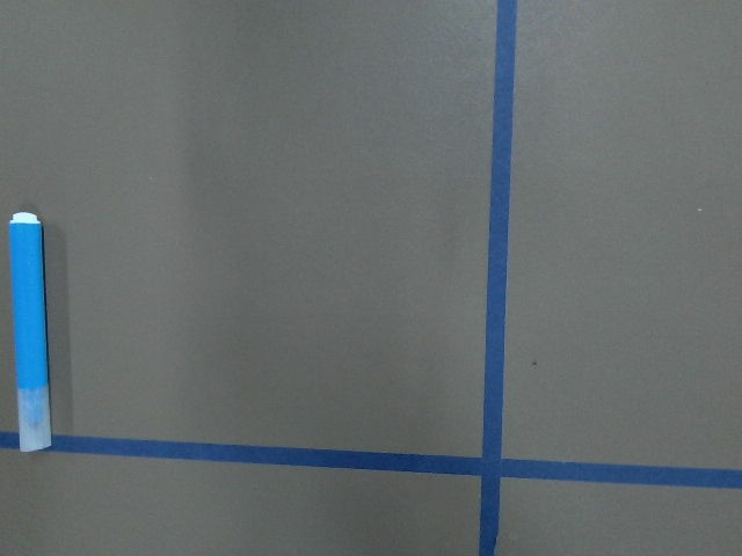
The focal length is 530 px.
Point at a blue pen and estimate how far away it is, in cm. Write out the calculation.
Position in the image: (29, 330)
Edge pixels: (25, 212), (35, 450)
Apparent size = sqrt((35 - 25)**2 + (450 - 212)**2) = 238 px
Real size ~ 13.6 cm
Depth = focal length * real size / apparent size = 530 * 13.6 / 238 = 30.3 cm
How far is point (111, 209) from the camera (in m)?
0.302
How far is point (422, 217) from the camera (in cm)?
28.6
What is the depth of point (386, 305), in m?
0.290
